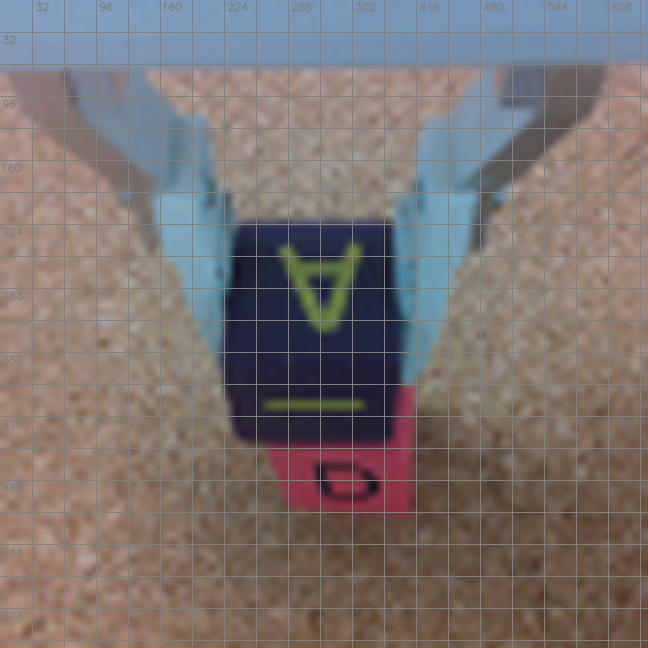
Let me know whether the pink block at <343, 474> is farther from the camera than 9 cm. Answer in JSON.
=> {"answer": true}
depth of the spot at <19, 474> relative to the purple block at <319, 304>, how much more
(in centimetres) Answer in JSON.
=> {"answer_cm": 8.8}
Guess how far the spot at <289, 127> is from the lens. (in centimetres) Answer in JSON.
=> {"answer_cm": 32.1}
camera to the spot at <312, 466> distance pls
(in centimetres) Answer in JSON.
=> {"answer_cm": 19.7}
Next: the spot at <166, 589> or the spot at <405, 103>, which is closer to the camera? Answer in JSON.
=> {"answer": "spot at <166, 589>"}
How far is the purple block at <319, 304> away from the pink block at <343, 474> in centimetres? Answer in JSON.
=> {"answer_cm": 6.3}
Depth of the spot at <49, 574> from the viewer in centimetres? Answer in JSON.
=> {"answer_cm": 22.0}
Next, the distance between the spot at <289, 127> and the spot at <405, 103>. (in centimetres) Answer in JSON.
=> {"answer_cm": 4.7}
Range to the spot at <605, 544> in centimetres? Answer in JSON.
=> {"answer_cm": 21.2}
